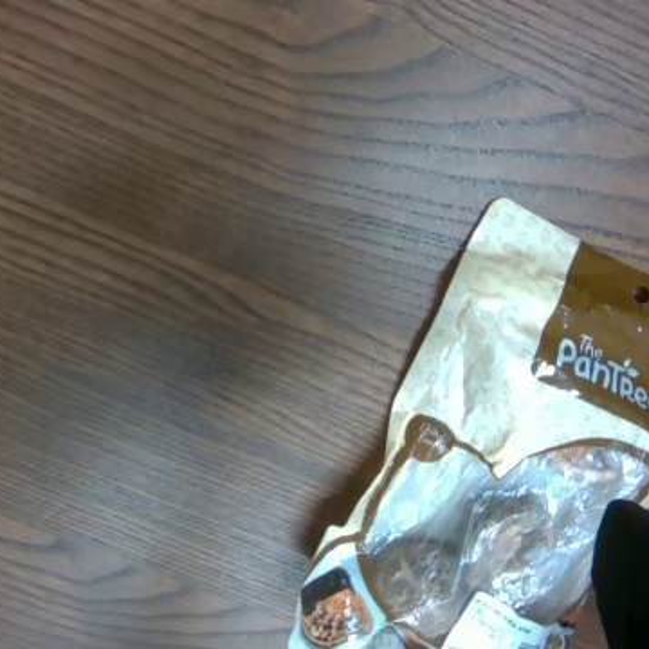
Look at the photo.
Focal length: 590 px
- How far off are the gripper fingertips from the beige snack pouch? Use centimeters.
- about 19.8 cm
